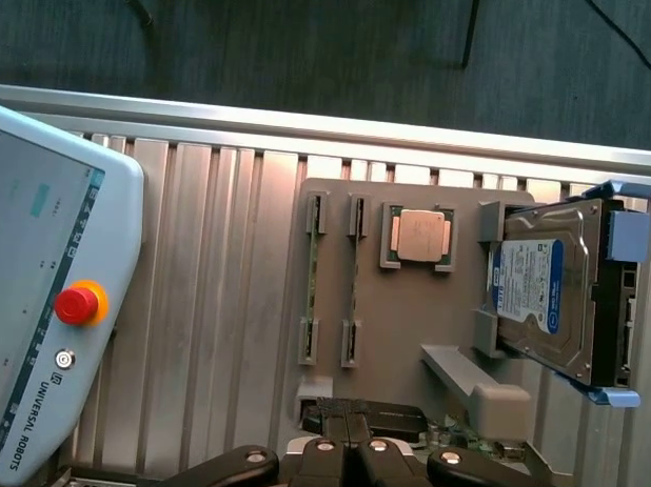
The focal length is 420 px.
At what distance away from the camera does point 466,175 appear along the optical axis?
14.81 inches

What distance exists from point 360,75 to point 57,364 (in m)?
1.12

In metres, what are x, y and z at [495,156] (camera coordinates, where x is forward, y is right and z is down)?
(0.380, 0.156, -0.080)

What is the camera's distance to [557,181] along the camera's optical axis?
37.7 cm

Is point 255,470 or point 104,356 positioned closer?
point 255,470

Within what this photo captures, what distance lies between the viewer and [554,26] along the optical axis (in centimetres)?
124.4

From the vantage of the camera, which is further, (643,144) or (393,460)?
(643,144)

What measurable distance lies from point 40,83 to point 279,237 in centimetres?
124.3

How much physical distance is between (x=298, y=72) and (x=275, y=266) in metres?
0.99

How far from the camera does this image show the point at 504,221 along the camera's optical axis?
333 mm

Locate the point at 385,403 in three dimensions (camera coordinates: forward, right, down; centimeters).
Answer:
(33.7, 4.9, 13.1)

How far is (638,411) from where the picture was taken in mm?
373

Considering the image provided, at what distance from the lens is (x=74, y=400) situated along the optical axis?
336 millimetres

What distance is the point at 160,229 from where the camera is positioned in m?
0.38

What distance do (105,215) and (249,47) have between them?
1.04 metres

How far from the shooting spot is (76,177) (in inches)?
13.34

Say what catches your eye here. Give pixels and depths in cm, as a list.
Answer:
- bench (198, 307): 37.6 cm

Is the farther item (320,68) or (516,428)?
(320,68)
